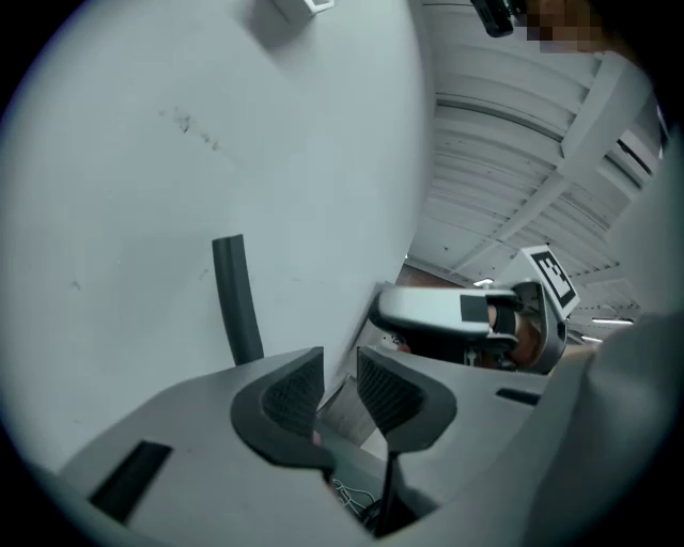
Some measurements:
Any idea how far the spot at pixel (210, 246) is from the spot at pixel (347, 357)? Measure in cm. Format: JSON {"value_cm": 105.6}
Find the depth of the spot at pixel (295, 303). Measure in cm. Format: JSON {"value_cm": 37.2}
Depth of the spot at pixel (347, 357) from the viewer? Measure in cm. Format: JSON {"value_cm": 100.8}
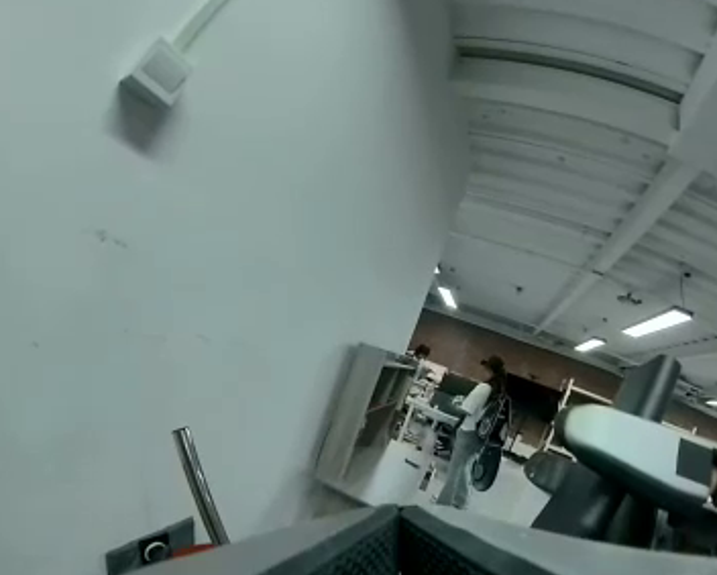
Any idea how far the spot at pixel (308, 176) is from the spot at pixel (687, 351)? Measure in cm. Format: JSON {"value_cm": 547.6}
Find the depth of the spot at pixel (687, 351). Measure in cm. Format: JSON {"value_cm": 298.6}
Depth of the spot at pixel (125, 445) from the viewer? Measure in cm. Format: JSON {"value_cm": 50.9}
